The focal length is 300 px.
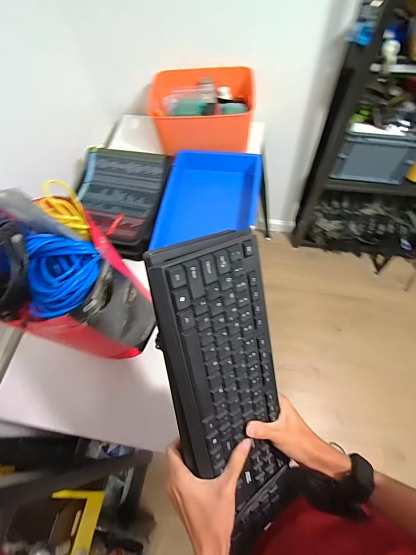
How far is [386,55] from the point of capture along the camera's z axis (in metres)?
0.84

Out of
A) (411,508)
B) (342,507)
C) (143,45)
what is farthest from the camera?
(143,45)

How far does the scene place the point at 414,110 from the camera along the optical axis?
110.7 cm

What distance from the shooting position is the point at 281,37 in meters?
1.03

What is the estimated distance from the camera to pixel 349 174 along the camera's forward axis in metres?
1.24

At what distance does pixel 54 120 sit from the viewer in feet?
3.92

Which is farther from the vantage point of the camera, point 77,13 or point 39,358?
point 77,13

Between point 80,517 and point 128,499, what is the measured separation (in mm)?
601

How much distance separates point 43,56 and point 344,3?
3.259 feet

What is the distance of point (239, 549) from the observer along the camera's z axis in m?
0.40

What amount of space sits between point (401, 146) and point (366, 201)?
0.40m

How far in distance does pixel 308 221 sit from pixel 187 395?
1.43 m

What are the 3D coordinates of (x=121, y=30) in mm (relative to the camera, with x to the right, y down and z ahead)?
(-317, -904, 1110)

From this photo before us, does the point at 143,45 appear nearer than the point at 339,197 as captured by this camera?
Yes

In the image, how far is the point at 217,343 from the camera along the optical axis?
34.4cm

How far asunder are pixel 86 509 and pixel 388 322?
5.120ft

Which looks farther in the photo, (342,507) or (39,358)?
(39,358)

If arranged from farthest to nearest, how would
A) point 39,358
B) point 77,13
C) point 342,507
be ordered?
point 77,13 > point 39,358 > point 342,507

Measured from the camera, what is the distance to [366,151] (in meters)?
1.15

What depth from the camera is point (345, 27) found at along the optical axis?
914 mm

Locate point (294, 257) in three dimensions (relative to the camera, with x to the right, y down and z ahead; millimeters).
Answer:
(489, -115, 1721)

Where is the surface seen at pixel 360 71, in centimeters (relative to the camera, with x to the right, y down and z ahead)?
(46.5, -62.9, 92.6)

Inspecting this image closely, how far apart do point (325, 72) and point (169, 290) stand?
1.11 meters
